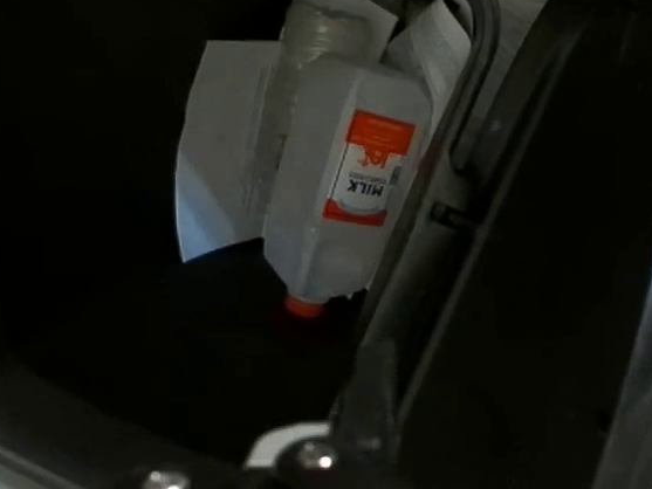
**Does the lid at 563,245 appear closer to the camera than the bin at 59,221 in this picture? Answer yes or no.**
yes

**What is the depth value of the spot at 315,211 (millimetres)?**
Maybe 798 millimetres.

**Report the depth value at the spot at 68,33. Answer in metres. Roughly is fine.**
0.58 metres or so.

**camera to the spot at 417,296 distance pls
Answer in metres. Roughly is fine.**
It's roughly 0.49 metres from the lens.

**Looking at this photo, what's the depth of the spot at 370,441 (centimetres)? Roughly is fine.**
Looks like 12 centimetres.

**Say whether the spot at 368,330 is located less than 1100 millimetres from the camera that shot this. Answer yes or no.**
yes

